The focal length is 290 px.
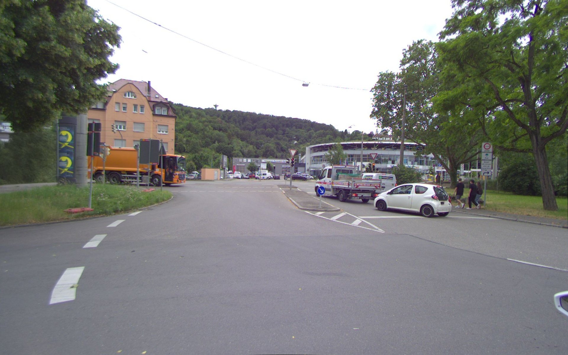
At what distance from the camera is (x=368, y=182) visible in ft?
59.2

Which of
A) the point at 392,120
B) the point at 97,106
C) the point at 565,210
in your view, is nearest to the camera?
the point at 565,210

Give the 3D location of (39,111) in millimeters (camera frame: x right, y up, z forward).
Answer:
(-8815, 2334, 10424)

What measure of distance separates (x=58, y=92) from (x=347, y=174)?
51.4ft

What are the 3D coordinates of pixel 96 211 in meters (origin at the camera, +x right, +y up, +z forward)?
(-7.23, -1.16, 11.12)

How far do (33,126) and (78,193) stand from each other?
13.7 feet

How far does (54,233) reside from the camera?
23.6ft

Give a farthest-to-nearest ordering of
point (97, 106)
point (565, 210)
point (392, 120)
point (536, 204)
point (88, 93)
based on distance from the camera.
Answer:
point (97, 106) > point (392, 120) > point (536, 204) > point (565, 210) > point (88, 93)

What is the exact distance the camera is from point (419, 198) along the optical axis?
13076 mm

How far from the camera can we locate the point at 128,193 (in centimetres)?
1449

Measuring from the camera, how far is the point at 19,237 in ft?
21.9

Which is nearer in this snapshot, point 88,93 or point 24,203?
point 24,203

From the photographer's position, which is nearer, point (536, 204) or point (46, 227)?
point (46, 227)

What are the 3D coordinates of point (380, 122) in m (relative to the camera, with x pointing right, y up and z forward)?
(12.57, 7.27, 38.88)

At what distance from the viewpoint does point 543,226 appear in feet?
35.4

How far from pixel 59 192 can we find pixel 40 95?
17.8 feet

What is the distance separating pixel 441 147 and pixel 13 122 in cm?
3892

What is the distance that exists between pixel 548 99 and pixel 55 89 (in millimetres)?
24128

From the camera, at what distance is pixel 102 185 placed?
53.6 feet

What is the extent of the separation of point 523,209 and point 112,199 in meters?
21.3

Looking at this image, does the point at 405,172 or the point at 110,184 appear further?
the point at 405,172

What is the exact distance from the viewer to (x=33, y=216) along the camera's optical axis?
9.27m

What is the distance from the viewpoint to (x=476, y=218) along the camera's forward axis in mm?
12364
